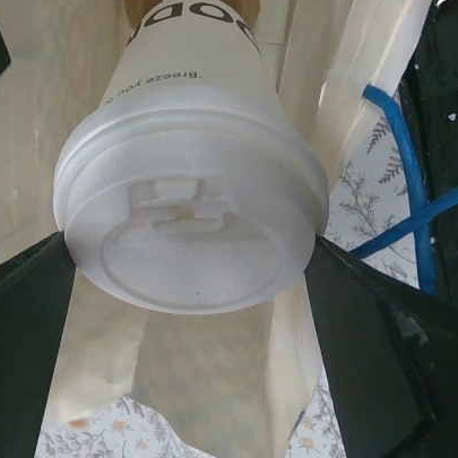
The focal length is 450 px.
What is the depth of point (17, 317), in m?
0.10
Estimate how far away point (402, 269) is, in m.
0.42
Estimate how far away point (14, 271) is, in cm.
10.5
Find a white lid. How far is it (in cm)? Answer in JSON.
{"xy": [189, 198], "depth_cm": 11.5}
